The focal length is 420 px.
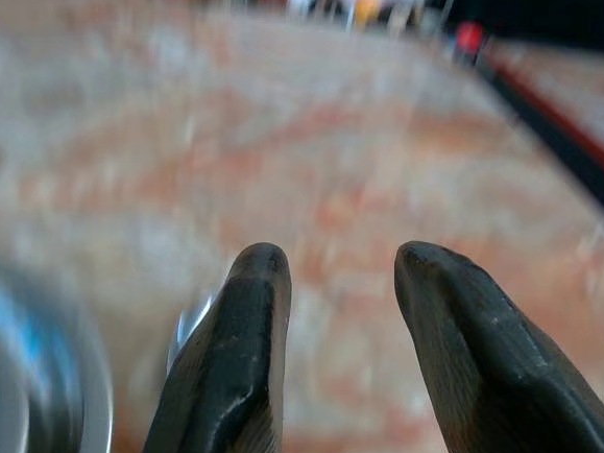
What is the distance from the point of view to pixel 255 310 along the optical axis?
67 mm

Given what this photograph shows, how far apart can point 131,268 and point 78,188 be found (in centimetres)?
9.0

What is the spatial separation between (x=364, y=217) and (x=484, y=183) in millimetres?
141

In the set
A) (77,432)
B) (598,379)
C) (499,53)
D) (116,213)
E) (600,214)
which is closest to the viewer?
(77,432)

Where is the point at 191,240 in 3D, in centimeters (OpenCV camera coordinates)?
(-7.0, 0.9, 26.1)

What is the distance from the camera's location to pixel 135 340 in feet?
0.656

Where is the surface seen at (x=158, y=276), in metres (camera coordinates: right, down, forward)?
(-0.082, 0.028, 0.234)

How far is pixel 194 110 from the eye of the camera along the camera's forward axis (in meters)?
0.398

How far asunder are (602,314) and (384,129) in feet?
0.819

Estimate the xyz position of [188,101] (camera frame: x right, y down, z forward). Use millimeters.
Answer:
(-113, -124, 410)

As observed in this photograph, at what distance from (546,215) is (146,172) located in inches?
12.82

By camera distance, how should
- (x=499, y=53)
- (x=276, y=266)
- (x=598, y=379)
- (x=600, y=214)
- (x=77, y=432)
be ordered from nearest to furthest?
(x=276, y=266), (x=77, y=432), (x=598, y=379), (x=600, y=214), (x=499, y=53)

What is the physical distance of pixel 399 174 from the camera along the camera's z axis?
0.362 metres

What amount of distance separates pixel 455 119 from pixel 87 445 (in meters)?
0.472

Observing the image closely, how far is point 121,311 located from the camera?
0.696 ft

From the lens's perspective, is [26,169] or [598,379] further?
[26,169]

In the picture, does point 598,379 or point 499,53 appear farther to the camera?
point 499,53

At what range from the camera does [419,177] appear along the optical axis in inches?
14.34

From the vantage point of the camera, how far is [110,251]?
244 mm

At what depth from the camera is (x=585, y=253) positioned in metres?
0.317

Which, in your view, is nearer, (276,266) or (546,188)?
(276,266)

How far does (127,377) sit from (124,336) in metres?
0.023

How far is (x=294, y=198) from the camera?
0.312m
